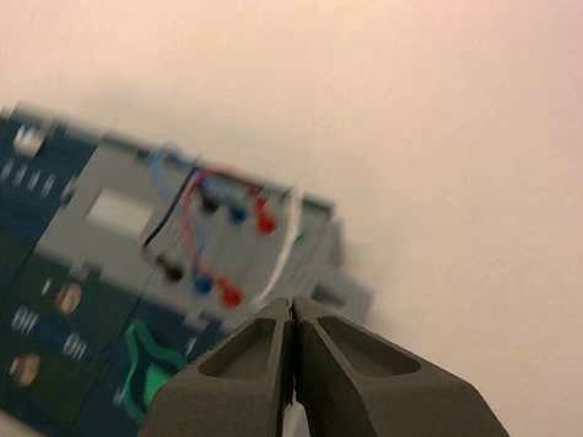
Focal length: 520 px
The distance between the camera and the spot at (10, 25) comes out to 613 mm.
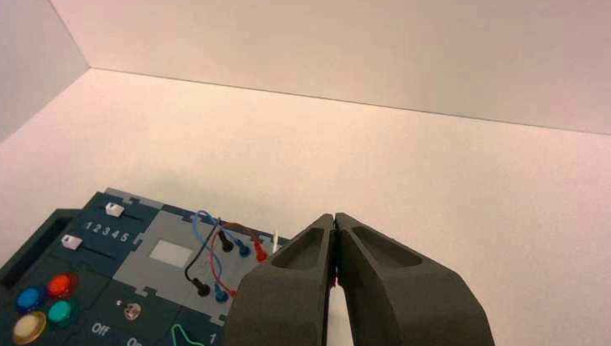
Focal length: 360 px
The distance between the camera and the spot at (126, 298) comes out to 404 mm.
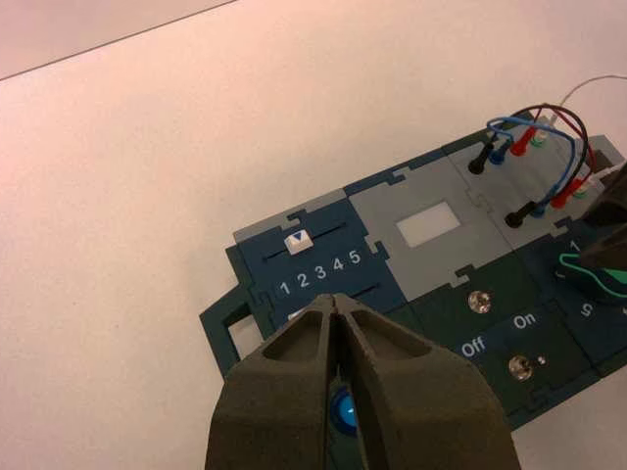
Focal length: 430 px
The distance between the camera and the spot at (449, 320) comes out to 319 mm.
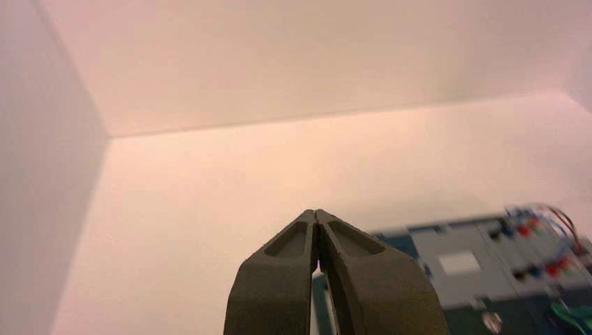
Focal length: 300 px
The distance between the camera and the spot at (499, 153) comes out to 630 mm.
